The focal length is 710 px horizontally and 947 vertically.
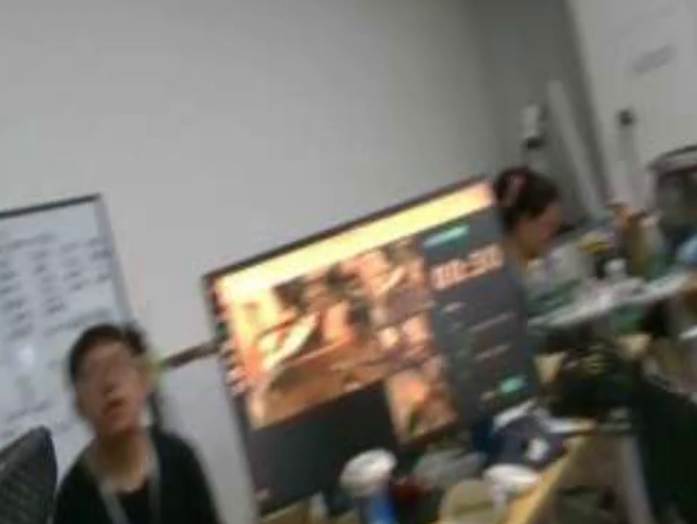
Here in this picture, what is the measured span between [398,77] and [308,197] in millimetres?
1308

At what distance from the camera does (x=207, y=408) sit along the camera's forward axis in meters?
3.001

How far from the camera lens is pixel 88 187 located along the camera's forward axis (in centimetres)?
284.7

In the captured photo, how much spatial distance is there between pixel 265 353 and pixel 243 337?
0.151 ft

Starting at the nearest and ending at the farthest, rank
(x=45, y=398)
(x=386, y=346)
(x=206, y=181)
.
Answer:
(x=386, y=346) < (x=45, y=398) < (x=206, y=181)

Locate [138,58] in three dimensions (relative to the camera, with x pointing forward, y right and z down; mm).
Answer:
(3222, -970, -694)

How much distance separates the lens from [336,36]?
4.459 m

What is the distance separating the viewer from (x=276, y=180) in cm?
375.7

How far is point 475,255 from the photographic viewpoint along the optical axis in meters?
1.465

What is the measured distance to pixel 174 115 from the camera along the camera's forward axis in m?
3.315

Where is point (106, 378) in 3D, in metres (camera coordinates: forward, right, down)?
(1.637, -0.587, 0.211)

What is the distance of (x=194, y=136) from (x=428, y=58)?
2370 millimetres

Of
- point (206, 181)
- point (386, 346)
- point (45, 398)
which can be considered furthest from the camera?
point (206, 181)

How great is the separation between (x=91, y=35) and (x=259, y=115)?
97.8 cm

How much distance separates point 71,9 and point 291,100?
1.325 meters

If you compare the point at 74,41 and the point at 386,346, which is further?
the point at 74,41

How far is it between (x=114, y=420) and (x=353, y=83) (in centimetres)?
308.4

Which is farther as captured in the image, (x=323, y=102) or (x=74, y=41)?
(x=323, y=102)

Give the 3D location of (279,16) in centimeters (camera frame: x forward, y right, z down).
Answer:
(408.3, -40.1, -103.1)

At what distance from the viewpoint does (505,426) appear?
4.580 feet

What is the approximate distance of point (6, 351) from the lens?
228.5 cm

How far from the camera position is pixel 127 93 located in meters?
3.131
